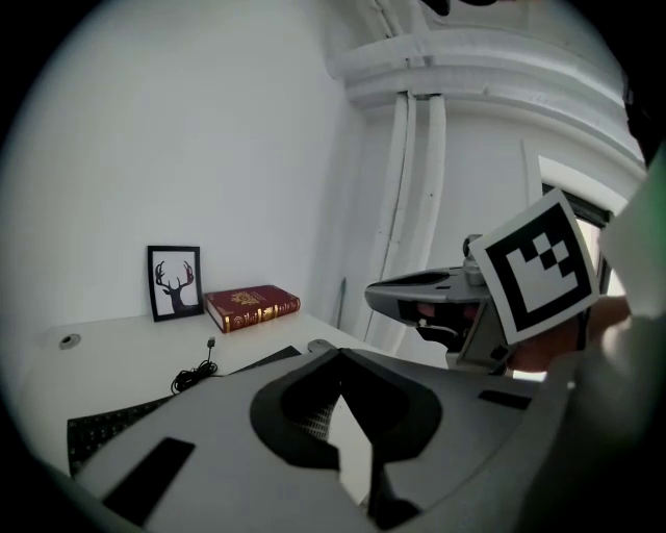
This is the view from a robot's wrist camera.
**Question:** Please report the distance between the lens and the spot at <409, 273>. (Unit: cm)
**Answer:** 66.4

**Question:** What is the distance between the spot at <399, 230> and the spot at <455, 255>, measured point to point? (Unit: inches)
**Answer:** 13.1

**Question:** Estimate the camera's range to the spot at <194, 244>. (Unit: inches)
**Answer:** 14.4

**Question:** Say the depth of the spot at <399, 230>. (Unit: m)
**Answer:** 0.677

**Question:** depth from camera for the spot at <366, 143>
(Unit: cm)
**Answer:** 90.2

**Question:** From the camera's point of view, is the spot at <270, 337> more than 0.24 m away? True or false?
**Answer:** True.

